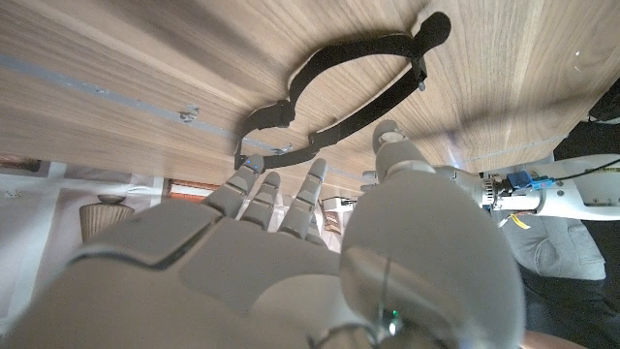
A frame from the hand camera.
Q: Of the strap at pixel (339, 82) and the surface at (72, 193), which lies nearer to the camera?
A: The strap at pixel (339, 82) is closest.
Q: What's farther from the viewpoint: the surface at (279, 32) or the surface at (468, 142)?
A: The surface at (468, 142) is more distant.
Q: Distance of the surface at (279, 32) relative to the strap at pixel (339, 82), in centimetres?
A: They're about 8.8 centimeters apart.
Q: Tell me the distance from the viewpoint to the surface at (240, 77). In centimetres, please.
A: Around 22.4 centimeters.
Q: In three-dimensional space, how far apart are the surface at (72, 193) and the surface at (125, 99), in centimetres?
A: Approximately 27.9 centimeters.
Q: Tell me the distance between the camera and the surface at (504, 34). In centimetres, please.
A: The depth is 20.6 centimeters.
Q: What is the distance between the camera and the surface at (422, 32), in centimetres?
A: Roughly 18.6 centimeters from the viewpoint.
